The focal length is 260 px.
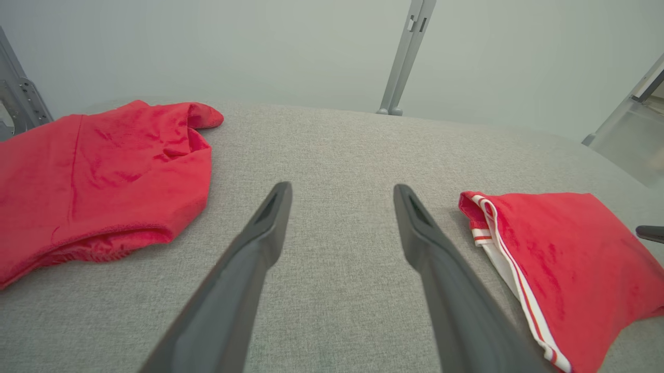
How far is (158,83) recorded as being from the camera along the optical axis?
0.648m

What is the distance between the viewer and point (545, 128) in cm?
96.4

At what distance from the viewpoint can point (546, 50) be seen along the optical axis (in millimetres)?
749

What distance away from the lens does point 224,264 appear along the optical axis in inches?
2.73

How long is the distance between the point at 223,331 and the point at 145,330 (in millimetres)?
164

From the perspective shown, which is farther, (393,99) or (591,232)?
(393,99)

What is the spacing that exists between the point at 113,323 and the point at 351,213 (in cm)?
20.8

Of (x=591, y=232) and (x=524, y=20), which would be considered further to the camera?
(x=524, y=20)

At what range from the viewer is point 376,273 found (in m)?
0.224

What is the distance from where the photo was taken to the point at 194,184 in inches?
9.07

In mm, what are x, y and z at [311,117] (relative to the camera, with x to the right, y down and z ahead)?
(-33, -101, 417)

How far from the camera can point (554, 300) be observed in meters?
0.216

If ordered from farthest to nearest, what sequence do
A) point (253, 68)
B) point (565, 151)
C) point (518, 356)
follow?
point (253, 68)
point (565, 151)
point (518, 356)

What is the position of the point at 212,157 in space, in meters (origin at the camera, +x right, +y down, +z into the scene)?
(-0.139, -0.026, 0.295)

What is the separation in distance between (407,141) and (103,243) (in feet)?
1.244

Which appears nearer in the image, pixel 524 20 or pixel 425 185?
pixel 425 185

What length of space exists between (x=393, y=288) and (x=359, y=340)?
0.052 metres

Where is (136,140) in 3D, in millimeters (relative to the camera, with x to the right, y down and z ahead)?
(-208, -42, 264)

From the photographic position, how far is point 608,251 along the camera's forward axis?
0.254 meters

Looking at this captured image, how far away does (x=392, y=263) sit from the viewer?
0.763 ft

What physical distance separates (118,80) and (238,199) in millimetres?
648

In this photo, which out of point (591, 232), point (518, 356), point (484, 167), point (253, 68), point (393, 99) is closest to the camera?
point (518, 356)

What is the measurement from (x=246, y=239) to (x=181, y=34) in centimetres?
70.5
